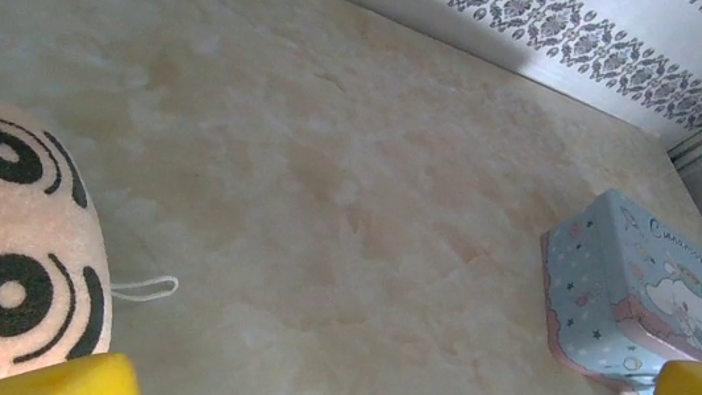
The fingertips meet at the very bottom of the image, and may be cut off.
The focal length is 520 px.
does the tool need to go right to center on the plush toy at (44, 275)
No
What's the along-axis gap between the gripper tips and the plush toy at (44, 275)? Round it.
~5 centimeters
